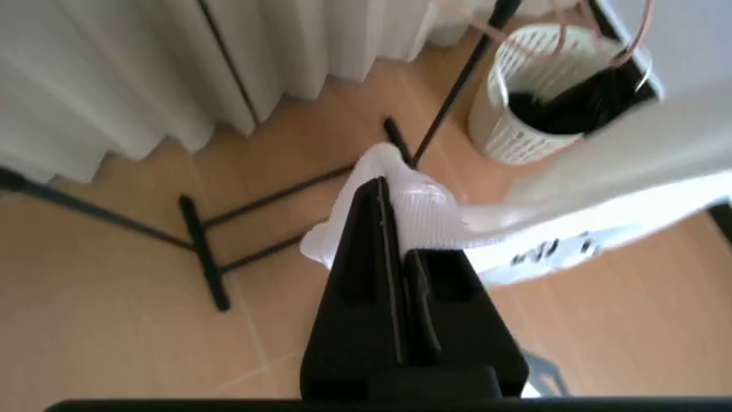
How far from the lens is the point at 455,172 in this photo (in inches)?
52.58

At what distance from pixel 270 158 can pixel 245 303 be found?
0.489m

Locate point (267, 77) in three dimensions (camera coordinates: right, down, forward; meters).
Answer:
(-0.294, -0.391, 1.151)

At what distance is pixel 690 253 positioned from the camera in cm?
131.4

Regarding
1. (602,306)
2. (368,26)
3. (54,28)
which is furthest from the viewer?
(602,306)

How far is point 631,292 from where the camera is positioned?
126.4 centimetres

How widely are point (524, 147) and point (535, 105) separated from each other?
0.351m

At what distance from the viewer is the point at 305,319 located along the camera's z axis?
3.876 ft

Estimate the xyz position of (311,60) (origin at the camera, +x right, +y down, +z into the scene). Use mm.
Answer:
(-153, -433, 1125)

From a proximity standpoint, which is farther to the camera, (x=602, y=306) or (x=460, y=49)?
(x=460, y=49)

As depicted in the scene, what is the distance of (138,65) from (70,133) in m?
0.385

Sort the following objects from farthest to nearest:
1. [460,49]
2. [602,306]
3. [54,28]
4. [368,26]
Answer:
[460,49], [602,306], [368,26], [54,28]

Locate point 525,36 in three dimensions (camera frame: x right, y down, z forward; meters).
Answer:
(0.504, -0.522, 1.159)

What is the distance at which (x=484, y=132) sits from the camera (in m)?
1.233

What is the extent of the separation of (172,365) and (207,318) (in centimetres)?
16.6

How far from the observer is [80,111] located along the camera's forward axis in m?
0.911

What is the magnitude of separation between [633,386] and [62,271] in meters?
1.846

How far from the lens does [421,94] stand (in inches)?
55.09

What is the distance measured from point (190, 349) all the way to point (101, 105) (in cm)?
73.2

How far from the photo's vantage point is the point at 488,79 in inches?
42.97

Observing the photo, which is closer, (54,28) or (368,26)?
(54,28)

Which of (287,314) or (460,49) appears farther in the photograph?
(460,49)

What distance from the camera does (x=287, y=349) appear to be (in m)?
1.159
